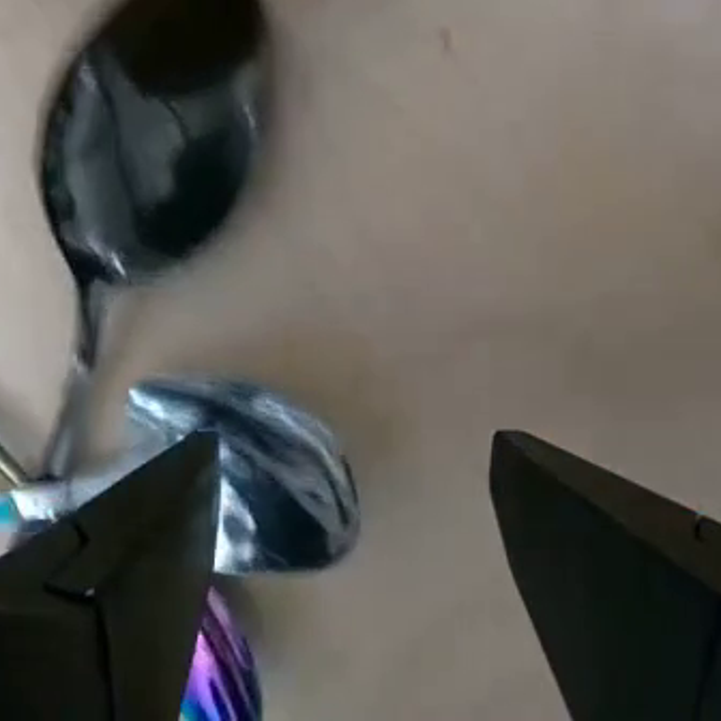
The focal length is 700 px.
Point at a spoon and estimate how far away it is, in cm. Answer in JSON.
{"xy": [157, 108], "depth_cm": 10.5}
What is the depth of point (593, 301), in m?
0.10
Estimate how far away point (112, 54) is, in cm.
10.5
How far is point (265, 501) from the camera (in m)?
0.11
